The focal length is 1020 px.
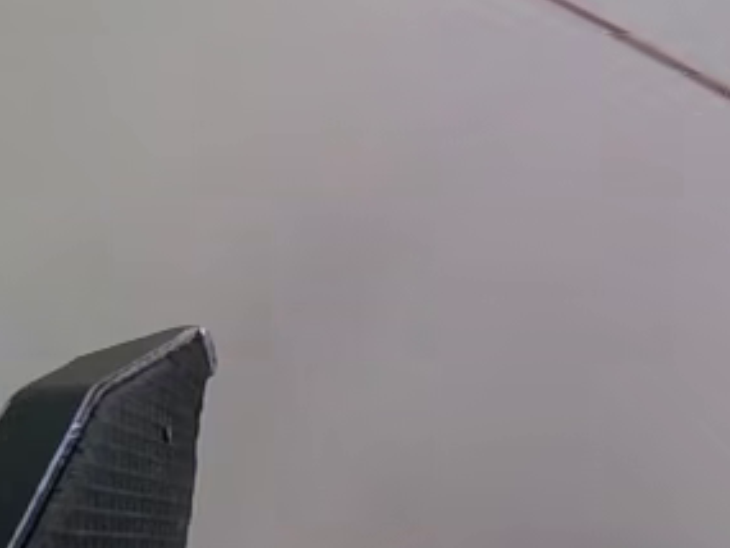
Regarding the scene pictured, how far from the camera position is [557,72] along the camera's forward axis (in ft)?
0.56

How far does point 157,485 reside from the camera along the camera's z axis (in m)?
0.09

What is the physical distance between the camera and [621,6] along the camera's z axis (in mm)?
179

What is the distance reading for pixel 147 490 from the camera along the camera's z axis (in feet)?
0.27

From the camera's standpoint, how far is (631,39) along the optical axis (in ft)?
0.57
